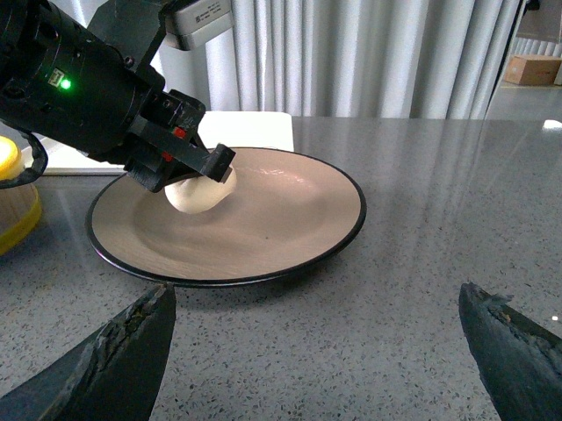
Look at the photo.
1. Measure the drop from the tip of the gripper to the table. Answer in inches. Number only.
4.6
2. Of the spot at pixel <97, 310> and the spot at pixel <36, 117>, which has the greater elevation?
spot at pixel <36, 117>
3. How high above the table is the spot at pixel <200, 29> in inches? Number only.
7.0
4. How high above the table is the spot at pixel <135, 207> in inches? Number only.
1.5
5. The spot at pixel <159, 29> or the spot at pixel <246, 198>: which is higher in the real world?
spot at pixel <159, 29>
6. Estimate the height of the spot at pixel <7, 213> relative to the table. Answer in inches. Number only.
1.1
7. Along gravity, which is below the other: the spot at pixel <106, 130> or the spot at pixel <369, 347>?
spot at pixel <369, 347>
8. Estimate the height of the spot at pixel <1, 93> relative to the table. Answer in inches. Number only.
6.1
